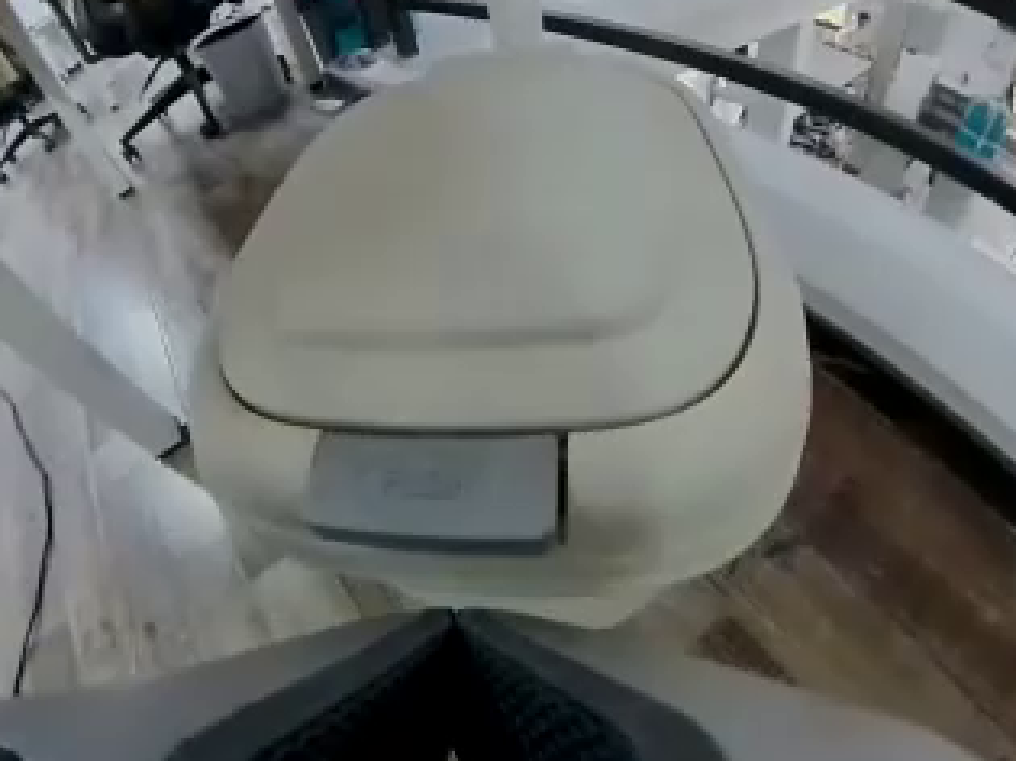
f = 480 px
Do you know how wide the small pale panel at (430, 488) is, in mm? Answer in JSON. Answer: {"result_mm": 28}
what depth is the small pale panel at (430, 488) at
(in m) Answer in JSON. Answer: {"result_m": 0.116}
